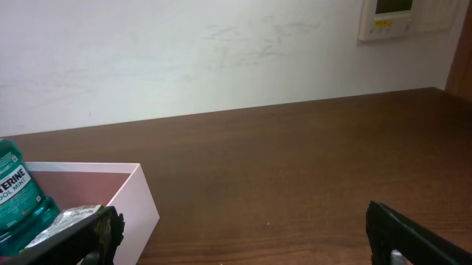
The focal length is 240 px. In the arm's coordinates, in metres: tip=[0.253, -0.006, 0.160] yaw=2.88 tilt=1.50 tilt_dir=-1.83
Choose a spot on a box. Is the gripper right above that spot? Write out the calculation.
Box: pixel (137, 207)
Going straight down, the gripper lands: below the image
Error right in the image: about -0.123 m
Error up in the image: about 0.133 m
Image right, in the arm's axes = (cos(yaw), sin(yaw)) = (cos(2.88), sin(2.88)) = (-0.966, 0.259)
Image up, in the arm's axes = (-sin(yaw), cos(yaw)) = (-0.259, -0.966)
Move = error right * image right + error up * image up = -0.123 * (-0.966, 0.259) + 0.133 * (-0.259, -0.966) = (0.084, -0.160) m
Target = tip + move = (0.253, -0.006) + (0.084, -0.160) = (0.337, -0.166) m
Distance to move = sqrt(0.084^2 + (-0.160)^2) = 0.181 m
Lined up (within 0.02 m)? 0.181 >= 0.02, so no
